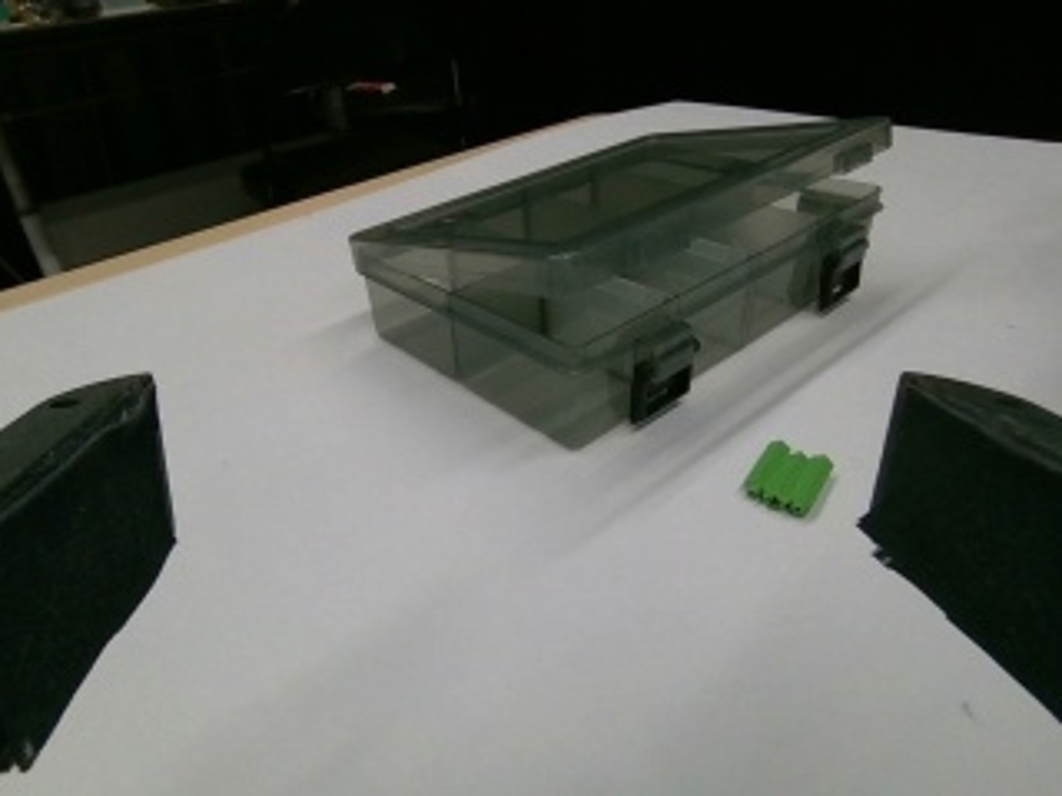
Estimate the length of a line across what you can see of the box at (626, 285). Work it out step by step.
Real size: about 20.8 cm
Endpoints: (417, 356), (877, 202)
Apparent size = sqrt((877 - 417)^2 + (356 - 202)^2) = 485 px
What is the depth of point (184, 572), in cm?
21.6
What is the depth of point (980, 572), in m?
0.079
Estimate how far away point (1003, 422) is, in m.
0.078
